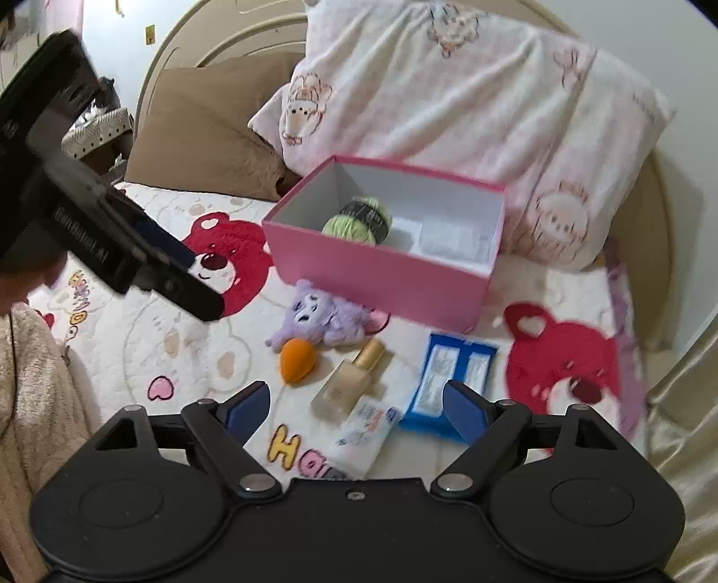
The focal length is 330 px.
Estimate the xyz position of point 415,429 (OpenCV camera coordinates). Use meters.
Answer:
(0.060, 0.120, 0.319)

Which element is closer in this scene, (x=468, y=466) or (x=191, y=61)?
(x=468, y=466)

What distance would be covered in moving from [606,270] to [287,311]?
1.695 feet

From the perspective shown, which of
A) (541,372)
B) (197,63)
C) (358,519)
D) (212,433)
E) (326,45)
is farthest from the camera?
(197,63)

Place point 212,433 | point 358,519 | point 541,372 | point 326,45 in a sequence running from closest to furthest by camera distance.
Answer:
point 358,519 → point 212,433 → point 541,372 → point 326,45

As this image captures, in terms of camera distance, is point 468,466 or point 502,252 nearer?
point 468,466

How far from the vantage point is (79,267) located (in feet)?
1.73

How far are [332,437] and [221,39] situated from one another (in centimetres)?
96.9

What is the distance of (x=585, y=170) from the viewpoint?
1.227ft

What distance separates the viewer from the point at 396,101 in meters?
0.46

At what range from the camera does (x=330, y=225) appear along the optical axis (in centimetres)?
44.6

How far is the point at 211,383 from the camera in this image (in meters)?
0.37

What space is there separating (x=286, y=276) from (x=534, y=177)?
1.309 ft

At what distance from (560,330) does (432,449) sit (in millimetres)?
239

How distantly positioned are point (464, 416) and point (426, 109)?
1.632ft

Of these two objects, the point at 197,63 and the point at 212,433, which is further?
the point at 197,63

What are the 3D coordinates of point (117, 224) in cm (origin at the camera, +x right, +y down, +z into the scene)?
(-11.2, -4.1, 12.4)

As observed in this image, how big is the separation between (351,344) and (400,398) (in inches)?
3.46

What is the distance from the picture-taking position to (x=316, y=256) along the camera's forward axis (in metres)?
0.40

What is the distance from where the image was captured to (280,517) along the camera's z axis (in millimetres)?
49

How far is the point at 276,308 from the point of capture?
17.61 inches

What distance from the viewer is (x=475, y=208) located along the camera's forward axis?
473 mm

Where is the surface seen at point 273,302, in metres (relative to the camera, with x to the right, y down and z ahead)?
(-0.115, -0.013, 0.454)
